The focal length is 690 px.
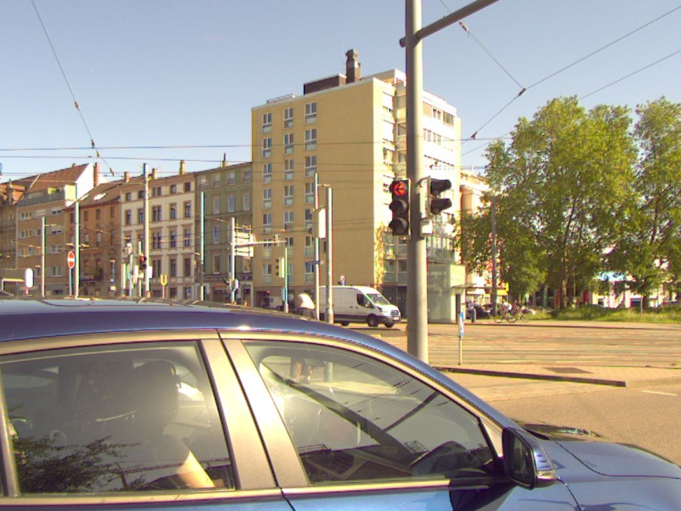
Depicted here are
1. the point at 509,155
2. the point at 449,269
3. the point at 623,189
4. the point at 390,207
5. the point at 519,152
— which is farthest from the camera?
the point at 509,155

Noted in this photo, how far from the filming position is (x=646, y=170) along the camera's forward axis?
6767 centimetres

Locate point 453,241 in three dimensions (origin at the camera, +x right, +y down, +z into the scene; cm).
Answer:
(1096, -131, 7182)

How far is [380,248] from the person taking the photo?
71133 millimetres

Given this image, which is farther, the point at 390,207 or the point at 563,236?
the point at 563,236

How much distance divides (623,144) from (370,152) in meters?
24.9

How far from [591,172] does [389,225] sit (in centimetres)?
5573

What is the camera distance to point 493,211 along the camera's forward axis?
69.3m

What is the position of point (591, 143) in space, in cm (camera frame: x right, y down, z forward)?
(2021, -874, 6140)

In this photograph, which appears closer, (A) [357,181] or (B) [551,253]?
(A) [357,181]

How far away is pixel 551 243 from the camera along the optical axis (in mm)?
68705

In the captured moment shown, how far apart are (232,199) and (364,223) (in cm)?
1791

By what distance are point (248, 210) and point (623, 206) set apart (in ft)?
121

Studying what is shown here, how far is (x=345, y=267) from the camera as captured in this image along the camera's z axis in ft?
232

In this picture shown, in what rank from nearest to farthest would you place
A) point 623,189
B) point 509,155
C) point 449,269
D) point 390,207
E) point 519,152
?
point 390,207 → point 449,269 → point 623,189 → point 519,152 → point 509,155

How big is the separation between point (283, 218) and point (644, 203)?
36898 mm

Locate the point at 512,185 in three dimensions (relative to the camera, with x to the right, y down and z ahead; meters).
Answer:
(16.17, -6.41, 70.41)

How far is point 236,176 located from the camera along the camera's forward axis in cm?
7927

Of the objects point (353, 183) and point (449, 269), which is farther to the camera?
point (353, 183)

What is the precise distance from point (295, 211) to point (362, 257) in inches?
383

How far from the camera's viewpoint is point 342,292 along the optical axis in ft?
141

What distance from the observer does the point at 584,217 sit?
77.6 metres

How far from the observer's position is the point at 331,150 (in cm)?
7232
